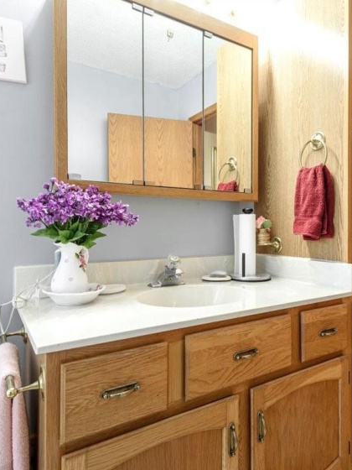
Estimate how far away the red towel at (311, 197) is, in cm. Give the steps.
Opposite edges: (315, 165), (313, 240)
Real span ≈ 30.8 cm
Span in the image = √((315 − 313)² + (240 − 165)²) = 75 px
Focal length ≈ 320 px
Distance = focal length × real span / span in the image = 320 × 30.8 / 75 = 131.4 cm
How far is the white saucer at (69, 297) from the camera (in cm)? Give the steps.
Opposite edges: (42, 293), (104, 288)
Real span ≈ 18.9 cm
Span in the image = √((104 − 42)² + (293 − 288)²) = 62 px
Distance = focal length × real span / span in the image = 320 × 18.9 / 62 = 97.5 cm
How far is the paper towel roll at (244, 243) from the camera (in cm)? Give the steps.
Opposite edges: (244, 209), (244, 277)
Real span ≈ 30.9 cm
Span in the image = 277 − 209 = 68 px
Distance = focal length × real span / span in the image = 320 × 30.9 / 68 = 145.4 cm
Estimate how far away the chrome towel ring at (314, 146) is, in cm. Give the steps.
Opposite edges: (322, 133), (322, 164)
Real span ≈ 13.3 cm
Span in the image = 164 − 133 = 31 px
Distance = focal length × real span / span in the image = 320 × 13.3 / 31 = 137.3 cm
